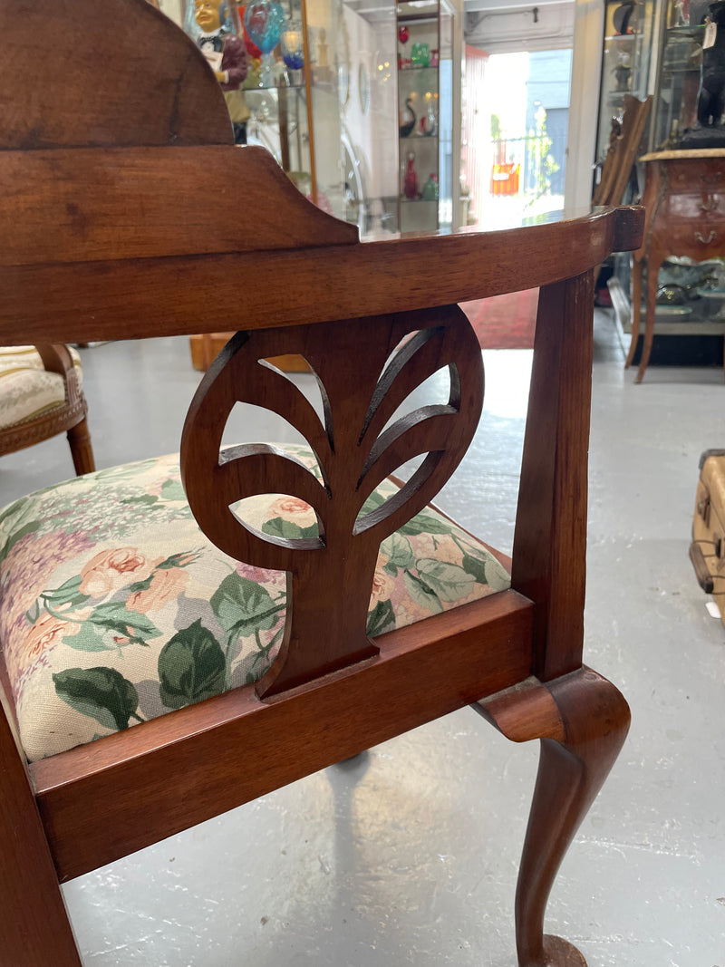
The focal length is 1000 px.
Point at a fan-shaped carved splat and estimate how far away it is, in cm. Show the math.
Location: (338, 459)
Opposite edges: (257, 689), (385, 317)
Apparent size = √((385 − 257)² + (689 − 317)²) = 393 px
Actual size ≈ 28.0 cm
Distance = focal length × actual size / apparent size = 1000 × 28.0 / 393 = 71.2 cm
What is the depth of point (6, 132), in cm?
61.2
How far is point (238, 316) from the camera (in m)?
0.654
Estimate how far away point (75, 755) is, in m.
0.729
